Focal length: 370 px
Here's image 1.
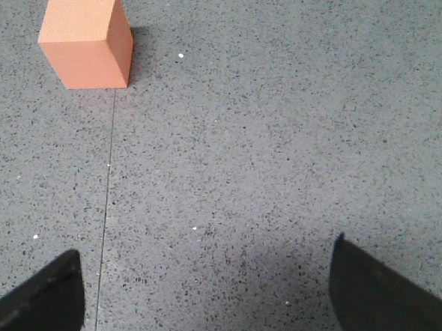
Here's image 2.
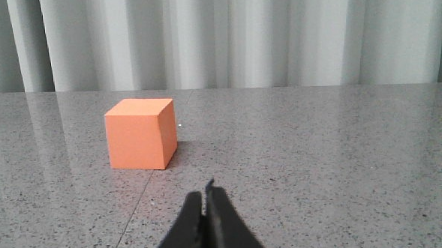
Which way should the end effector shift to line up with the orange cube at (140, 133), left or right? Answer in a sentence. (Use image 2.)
I'd say left.
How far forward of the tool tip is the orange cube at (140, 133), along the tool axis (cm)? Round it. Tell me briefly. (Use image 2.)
Something like 25 centimeters.
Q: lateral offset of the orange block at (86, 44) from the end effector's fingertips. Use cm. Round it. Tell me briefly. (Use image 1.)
About 10 centimeters left.
